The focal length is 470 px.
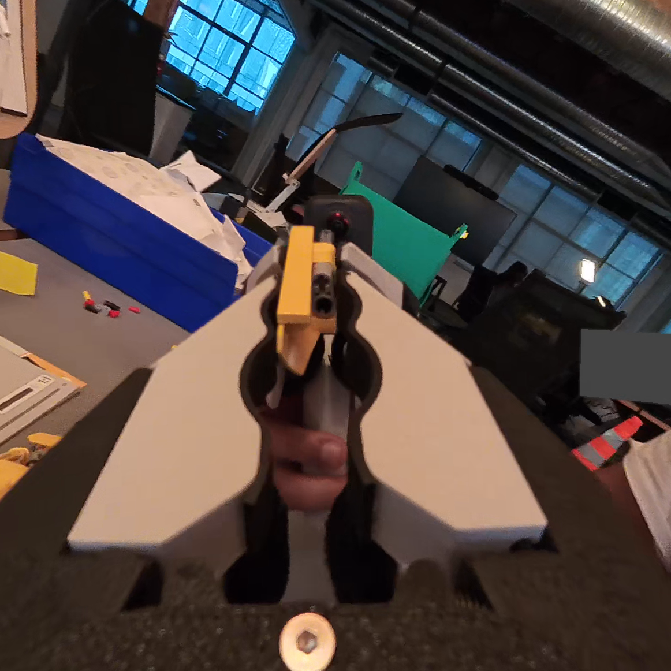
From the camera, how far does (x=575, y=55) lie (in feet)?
14.815

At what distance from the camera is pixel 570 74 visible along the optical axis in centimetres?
468.9

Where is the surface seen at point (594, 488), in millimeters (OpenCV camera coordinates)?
(39, 23, 74)

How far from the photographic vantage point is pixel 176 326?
0.525 meters

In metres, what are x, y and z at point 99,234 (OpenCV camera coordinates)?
(-0.264, -0.113, 0.503)

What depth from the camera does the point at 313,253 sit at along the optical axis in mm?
141

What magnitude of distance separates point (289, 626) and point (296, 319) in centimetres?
7.4

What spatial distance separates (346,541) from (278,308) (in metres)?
0.230

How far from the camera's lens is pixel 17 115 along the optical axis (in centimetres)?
39.0

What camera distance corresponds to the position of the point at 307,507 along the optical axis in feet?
0.778

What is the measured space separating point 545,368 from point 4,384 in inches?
45.38

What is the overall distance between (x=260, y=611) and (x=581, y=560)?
0.139ft

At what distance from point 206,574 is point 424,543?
3.0 cm

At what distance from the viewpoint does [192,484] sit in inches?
2.80

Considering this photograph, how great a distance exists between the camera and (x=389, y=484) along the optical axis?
0.072m

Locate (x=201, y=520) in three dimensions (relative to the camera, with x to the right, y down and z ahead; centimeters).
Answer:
(-1.9, 2.6, 6.6)

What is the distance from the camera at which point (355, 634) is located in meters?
0.052
